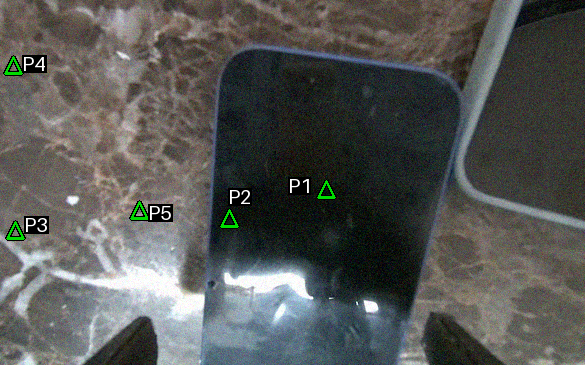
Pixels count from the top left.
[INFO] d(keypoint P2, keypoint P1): 32 millimeters
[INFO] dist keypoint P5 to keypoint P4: 59 millimeters
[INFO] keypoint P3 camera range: 106 millimeters
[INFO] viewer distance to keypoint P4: 90 millimeters
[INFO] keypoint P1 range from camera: 89 millimeters
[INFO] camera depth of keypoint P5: 102 millimeters
